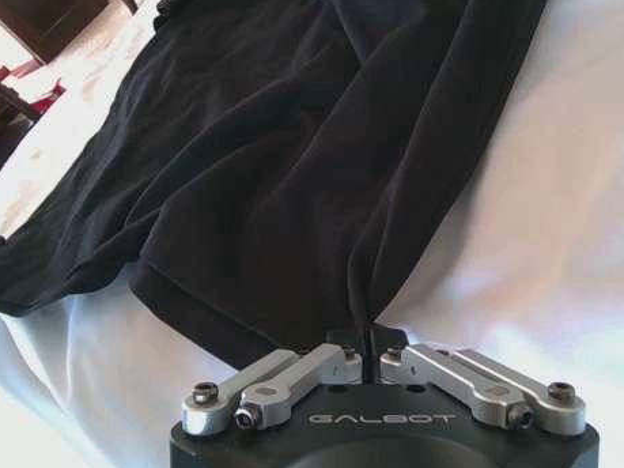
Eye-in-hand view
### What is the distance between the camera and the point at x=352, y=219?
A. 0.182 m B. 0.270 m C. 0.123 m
B.

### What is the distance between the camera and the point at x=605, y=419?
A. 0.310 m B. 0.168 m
B.

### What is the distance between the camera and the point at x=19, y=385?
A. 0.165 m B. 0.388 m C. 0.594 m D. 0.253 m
B.

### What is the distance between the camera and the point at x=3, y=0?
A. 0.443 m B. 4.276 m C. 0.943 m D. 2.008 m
B.

